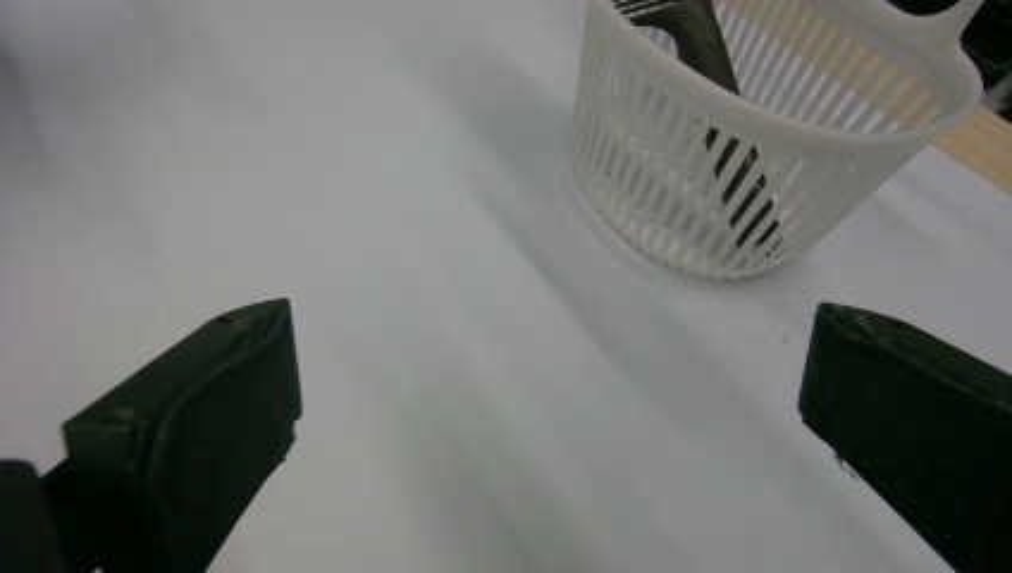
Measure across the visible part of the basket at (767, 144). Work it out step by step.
Actual size: about 12.8 cm
Edge pixels: (574, 139), (932, 139)
Apparent size = 932 - 574 = 358 px
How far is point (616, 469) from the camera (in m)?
0.191
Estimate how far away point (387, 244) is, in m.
0.239
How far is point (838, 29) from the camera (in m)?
0.199
